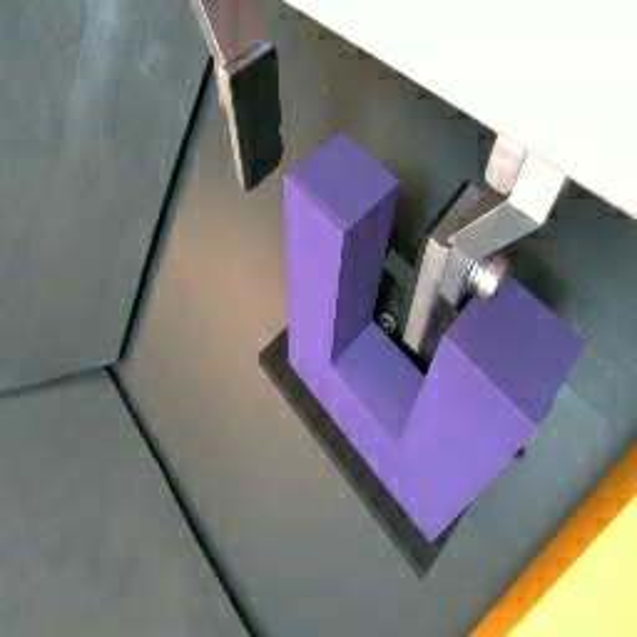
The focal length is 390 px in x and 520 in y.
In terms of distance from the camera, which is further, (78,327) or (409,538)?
(78,327)

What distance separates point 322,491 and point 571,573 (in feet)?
0.45

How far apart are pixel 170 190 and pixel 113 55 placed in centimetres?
8.0

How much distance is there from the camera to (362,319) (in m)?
0.18

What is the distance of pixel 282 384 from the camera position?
0.21m

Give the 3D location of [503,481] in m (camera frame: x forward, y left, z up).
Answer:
(0.191, -0.095, -0.061)

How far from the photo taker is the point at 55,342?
343mm

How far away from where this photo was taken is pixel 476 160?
19.2 centimetres

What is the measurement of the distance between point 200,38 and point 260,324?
0.519ft

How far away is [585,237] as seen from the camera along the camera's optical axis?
0.555 ft

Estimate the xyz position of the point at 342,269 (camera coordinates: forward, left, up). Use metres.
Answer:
(0.140, -0.011, 0.013)

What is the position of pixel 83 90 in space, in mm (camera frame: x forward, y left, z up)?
(277, 165, 123)

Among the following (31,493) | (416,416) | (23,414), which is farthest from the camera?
(23,414)

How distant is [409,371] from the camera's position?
0.18 m

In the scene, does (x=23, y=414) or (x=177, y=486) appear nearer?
(x=177, y=486)

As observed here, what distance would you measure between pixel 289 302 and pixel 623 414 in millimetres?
149

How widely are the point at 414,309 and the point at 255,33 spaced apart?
0.289 ft

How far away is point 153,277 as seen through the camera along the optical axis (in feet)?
1.10

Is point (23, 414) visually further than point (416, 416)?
Yes

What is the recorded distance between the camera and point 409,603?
219 mm

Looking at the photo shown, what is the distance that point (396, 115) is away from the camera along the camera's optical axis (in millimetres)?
213

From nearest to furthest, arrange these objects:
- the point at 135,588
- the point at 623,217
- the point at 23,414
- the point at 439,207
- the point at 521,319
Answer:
the point at 521,319, the point at 623,217, the point at 439,207, the point at 135,588, the point at 23,414

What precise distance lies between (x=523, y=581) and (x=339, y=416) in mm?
101
